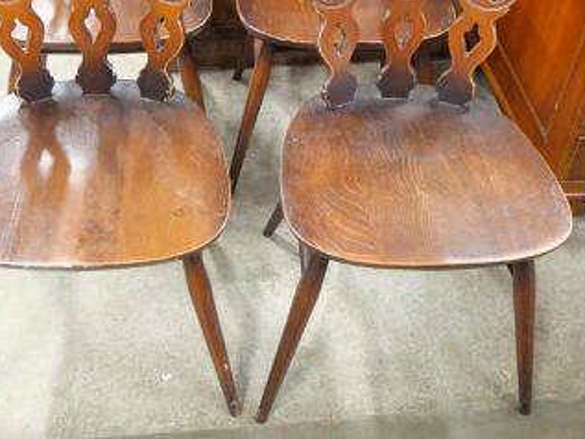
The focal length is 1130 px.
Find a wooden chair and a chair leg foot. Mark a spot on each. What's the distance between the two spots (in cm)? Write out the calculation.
Wooden chair: at (85, 126), depth ~ 161.6 cm
Chair leg foot: at (294, 329), depth ~ 159.3 cm
Offset in the image plane ~ 41.1 cm
Depth offset = 161.6 - 159.3 = 2.3 cm
Straight-line distance = sqrt(offset in the image plane**2 + depth offset**2) = sqrt(41.1**2 + 2.3**2) = 41.2 cm
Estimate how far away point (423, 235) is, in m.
1.485
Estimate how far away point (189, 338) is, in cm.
180.2
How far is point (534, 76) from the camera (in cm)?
203.0
